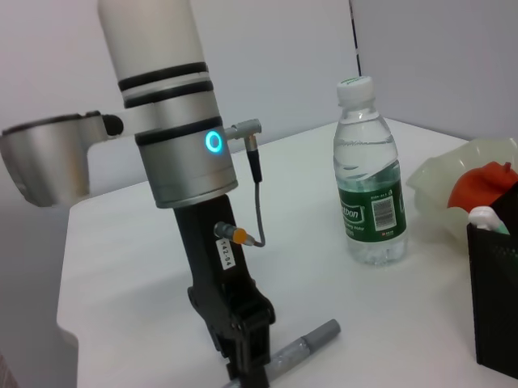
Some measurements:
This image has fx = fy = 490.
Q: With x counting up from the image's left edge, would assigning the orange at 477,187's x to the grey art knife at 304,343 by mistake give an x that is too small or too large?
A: too large
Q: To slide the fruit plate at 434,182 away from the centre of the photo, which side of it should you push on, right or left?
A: left
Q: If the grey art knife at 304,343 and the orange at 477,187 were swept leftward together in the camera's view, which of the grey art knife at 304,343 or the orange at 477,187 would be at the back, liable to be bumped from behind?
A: the orange
